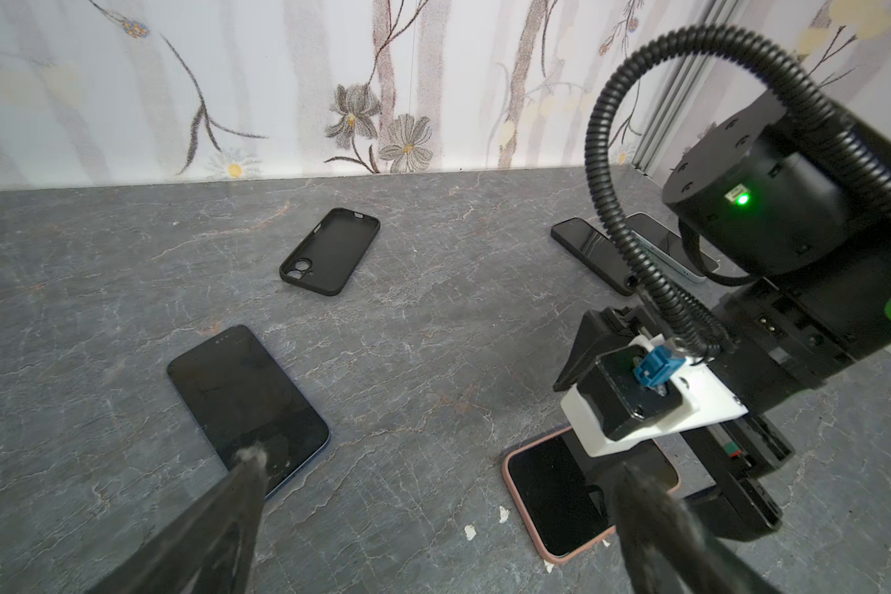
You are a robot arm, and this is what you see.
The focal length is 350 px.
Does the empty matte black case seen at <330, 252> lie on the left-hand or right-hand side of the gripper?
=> Left.
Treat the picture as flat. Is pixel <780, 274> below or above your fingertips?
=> Above.
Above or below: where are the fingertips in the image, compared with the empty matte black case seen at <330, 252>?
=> Below.
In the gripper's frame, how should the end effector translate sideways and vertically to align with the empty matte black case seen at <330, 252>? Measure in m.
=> Left 0.131 m / down 0.081 m.
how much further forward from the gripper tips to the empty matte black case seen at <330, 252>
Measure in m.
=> Around 0.345 m.
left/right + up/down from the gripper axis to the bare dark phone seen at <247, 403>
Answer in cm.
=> Left 15.7 cm / down 12.8 cm.
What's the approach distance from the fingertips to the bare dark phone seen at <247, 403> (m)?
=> Around 0.156 m.
